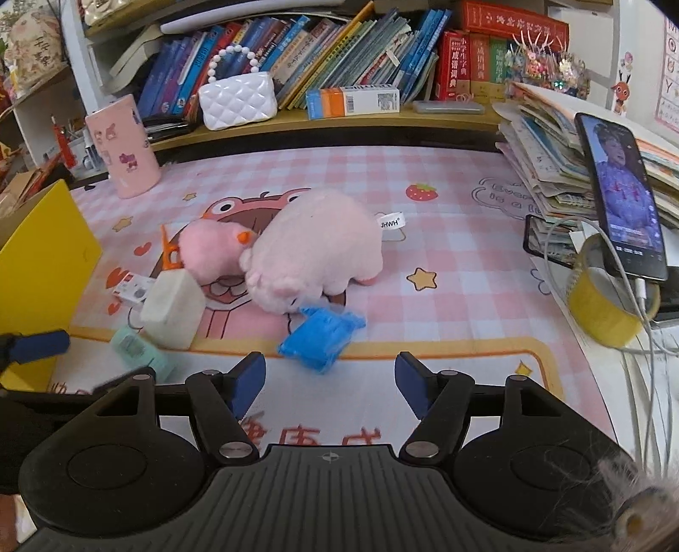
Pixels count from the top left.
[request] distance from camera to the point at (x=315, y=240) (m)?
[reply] The camera is 0.203m from the point at (x=315, y=240).
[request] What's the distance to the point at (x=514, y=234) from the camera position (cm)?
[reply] Looks like 27.8cm.
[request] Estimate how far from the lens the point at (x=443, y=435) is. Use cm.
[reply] Roughly 6.1cm.
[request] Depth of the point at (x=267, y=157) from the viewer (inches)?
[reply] The point at (x=267, y=157) sits about 17.5in away.
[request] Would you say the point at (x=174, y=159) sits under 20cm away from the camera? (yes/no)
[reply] no
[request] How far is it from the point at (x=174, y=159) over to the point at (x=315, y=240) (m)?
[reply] It comes to 0.456m.
